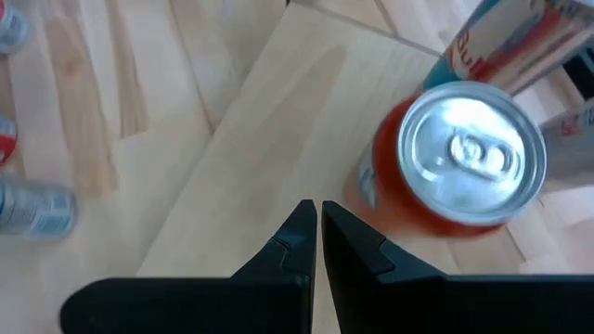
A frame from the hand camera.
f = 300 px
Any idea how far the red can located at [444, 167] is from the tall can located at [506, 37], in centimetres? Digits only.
8.3
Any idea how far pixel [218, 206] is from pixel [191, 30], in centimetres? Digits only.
20.8
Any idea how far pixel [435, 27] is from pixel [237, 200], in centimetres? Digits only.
27.1
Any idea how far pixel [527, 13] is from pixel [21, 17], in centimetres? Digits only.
45.1
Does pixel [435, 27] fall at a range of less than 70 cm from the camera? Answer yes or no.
yes
